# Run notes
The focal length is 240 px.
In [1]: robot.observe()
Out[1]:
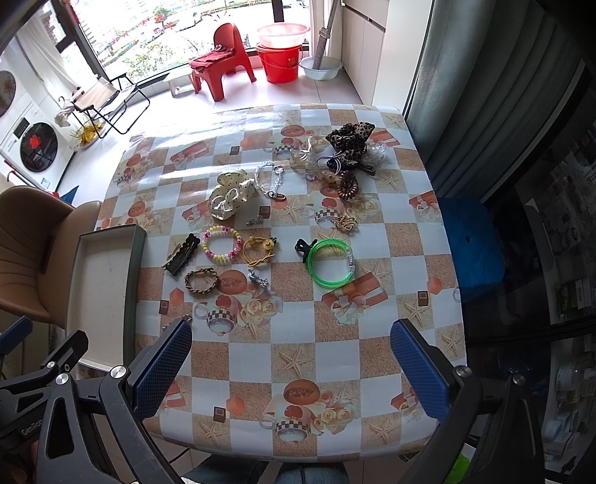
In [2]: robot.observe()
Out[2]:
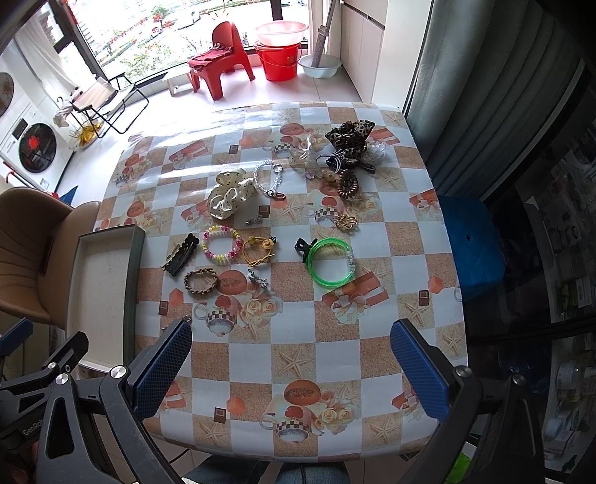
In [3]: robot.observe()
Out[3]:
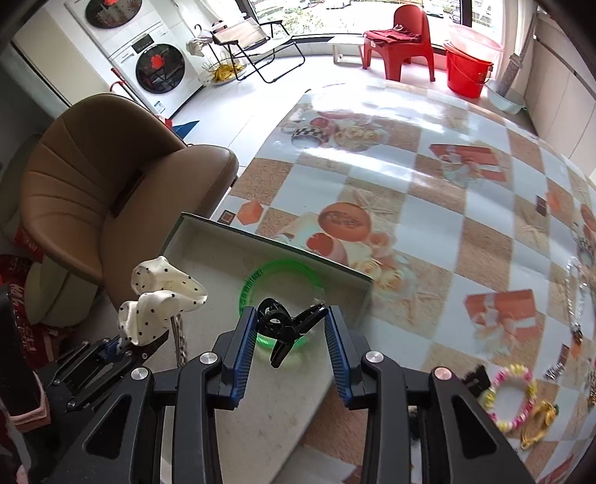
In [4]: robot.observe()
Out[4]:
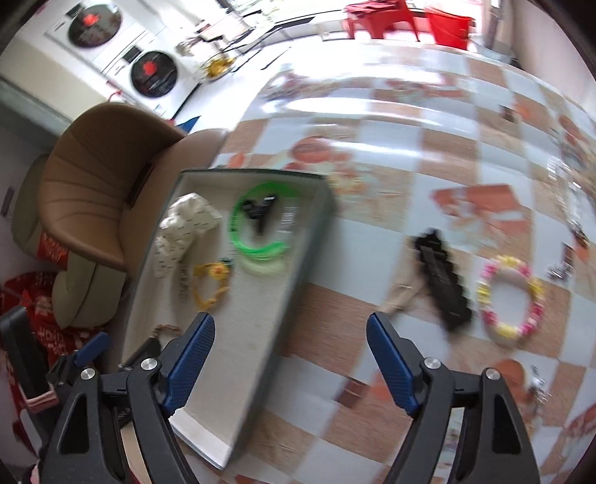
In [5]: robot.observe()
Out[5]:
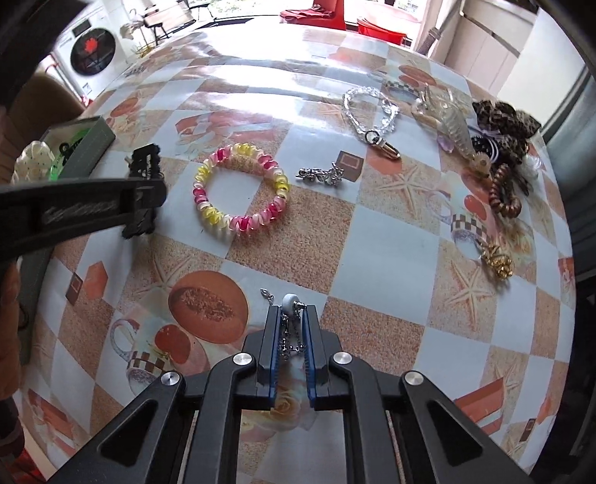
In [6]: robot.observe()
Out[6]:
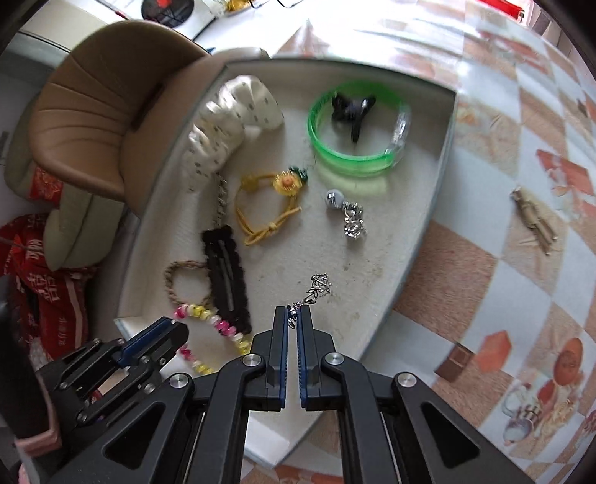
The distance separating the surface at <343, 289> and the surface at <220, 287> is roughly 9 cm.
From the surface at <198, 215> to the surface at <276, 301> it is 10 cm.
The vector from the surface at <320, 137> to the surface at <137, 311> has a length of 25 cm.
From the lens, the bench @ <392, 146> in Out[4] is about 21 cm away.
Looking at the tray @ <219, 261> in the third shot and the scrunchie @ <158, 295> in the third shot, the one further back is the tray.
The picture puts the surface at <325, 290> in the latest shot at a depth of 15 cm.
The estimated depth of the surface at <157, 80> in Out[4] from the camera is 145 cm.
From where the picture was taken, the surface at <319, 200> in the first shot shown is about 42 cm away.
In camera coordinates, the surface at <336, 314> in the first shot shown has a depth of 34 cm.
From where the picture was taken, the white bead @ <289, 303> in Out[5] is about 12 cm away.
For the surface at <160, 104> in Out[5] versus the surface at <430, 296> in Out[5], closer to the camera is the surface at <430, 296> in Out[5].
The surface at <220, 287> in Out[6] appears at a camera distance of 17 cm.
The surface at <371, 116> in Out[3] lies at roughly 27 cm from the camera.
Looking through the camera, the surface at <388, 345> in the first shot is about 31 cm away.
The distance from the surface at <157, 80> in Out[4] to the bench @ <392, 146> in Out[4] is 227 cm.
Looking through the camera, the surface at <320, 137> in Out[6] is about 16 cm away.
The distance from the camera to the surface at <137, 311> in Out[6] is 20 cm.
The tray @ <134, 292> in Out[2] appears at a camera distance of 35 cm.
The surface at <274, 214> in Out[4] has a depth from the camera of 23 cm.
